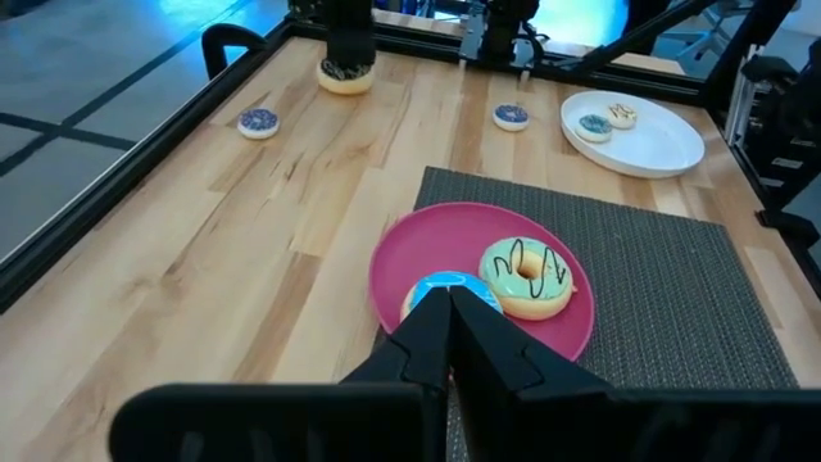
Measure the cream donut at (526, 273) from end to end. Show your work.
True size ≈ 7.9 cm
Endpoints: (503, 240), (553, 315)
Size in pixels = √((553 − 503)² + (315 − 240)²) = 90 px
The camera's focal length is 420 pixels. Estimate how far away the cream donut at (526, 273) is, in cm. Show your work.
Distance from the camera = focal length × true size / size in pixels = 420 × 7.9 / 90 = 36.9 cm
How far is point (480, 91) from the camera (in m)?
0.659
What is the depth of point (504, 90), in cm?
67.0
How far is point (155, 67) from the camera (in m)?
2.331
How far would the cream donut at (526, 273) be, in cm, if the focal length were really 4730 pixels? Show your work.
Distance from the camera = focal length × true size / size in pixels = 4730 × 7.9 / 90 = 415.2 cm
